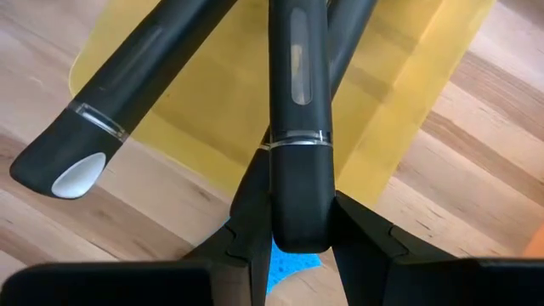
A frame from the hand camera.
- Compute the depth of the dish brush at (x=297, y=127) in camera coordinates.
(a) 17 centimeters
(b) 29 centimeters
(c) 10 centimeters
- (c) 10 centimeters
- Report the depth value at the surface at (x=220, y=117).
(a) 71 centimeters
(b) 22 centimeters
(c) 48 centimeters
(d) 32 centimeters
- (b) 22 centimeters
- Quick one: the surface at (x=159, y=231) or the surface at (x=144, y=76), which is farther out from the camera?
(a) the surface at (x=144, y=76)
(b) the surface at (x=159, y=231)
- (b) the surface at (x=159, y=231)
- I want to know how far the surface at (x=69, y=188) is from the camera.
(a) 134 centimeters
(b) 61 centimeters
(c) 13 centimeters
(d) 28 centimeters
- (c) 13 centimeters
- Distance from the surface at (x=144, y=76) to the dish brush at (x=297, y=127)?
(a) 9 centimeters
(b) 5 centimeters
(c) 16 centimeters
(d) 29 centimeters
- (a) 9 centimeters
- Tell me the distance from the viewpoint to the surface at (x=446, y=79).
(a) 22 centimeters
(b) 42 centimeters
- (a) 22 centimeters
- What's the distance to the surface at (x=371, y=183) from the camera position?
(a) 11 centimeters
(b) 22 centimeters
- (b) 22 centimeters
